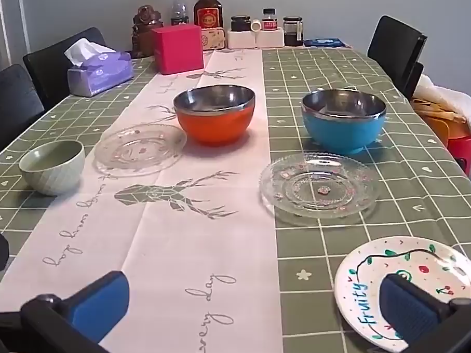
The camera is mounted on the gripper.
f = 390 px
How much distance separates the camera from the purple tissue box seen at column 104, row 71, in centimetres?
91.0 centimetres
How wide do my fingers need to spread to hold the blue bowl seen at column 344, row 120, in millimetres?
116 millimetres
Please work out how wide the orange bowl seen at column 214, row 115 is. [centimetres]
11.6 centimetres
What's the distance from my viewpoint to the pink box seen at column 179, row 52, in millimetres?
1006 millimetres
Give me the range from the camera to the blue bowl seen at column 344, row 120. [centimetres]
51.8 centimetres
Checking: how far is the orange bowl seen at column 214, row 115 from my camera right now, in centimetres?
55.6 centimetres
